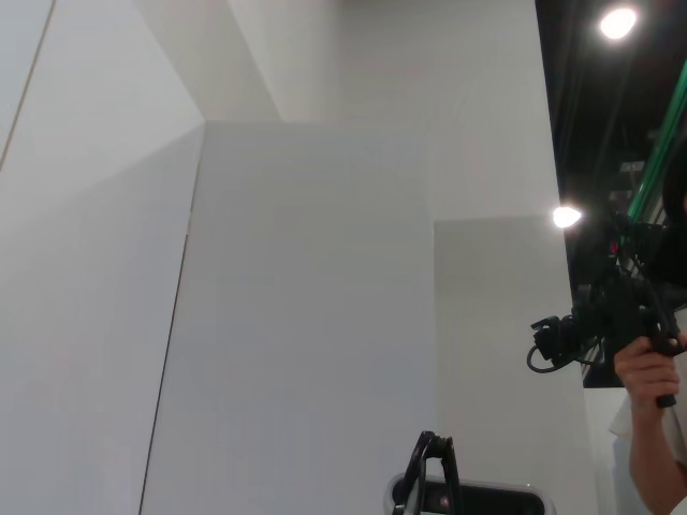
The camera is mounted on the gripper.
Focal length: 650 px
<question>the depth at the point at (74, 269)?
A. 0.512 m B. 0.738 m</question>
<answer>B</answer>
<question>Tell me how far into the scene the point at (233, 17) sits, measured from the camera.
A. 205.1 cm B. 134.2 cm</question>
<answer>B</answer>
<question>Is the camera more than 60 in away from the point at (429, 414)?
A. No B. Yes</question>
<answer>A</answer>
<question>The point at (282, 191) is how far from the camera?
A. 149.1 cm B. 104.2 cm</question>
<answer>B</answer>
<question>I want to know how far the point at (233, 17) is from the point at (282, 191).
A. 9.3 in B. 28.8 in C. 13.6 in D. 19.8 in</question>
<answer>D</answer>
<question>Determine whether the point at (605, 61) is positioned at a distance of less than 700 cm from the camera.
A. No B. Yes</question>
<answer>B</answer>
